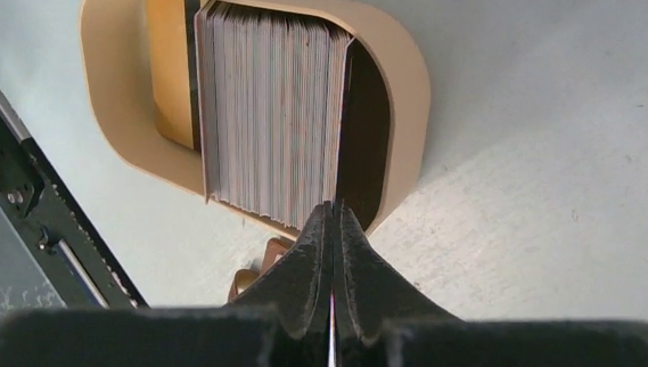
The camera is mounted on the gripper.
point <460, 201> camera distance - 0.217 m
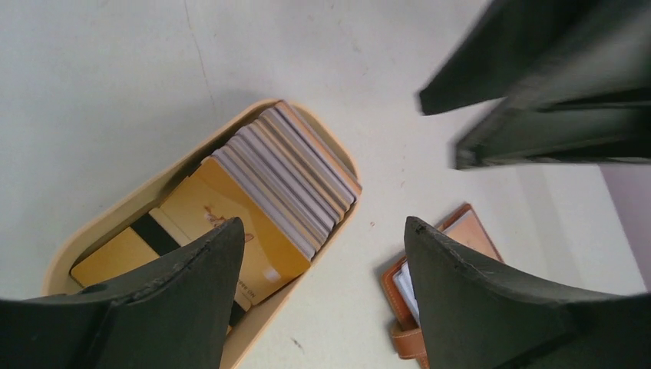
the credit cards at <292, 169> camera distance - 0.212 m
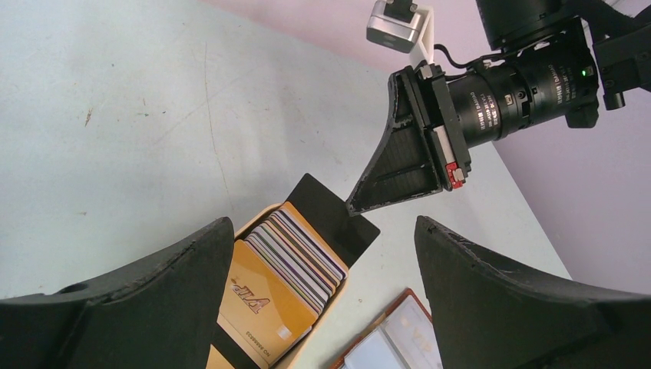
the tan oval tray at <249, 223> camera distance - 0.280 m
